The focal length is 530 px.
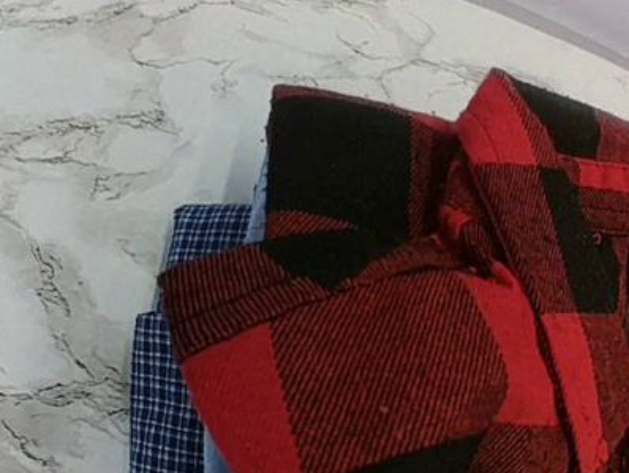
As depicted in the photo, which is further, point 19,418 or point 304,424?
point 19,418

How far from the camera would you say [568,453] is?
0.104m

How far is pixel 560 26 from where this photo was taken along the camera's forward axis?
1.256 ft

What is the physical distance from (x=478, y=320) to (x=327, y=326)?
0.028 metres

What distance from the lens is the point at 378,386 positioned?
0.084 meters

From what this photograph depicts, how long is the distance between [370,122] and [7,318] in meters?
0.206

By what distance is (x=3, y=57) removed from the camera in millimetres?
278

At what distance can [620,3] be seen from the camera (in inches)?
13.67

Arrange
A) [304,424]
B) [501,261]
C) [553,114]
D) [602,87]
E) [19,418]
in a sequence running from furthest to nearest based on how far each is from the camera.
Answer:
[602,87] > [19,418] > [553,114] > [501,261] > [304,424]

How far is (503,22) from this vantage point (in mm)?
364

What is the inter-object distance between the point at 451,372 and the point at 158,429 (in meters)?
0.143

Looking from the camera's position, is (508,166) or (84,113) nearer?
(508,166)

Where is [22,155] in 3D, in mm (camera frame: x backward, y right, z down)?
(-263, -160, -47)

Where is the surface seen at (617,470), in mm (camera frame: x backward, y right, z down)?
(-117, 81, 62)

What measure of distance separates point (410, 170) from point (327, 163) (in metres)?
0.021

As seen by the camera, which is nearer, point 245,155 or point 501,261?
point 501,261

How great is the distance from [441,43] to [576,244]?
0.261 metres

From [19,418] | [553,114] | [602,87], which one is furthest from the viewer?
[602,87]

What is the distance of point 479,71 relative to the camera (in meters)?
0.341

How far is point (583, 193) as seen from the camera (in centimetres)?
14.5

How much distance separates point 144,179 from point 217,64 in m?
0.083

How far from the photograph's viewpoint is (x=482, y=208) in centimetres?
12.3

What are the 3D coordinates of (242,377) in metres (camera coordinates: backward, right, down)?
(-0.086, -0.012, 0.023)
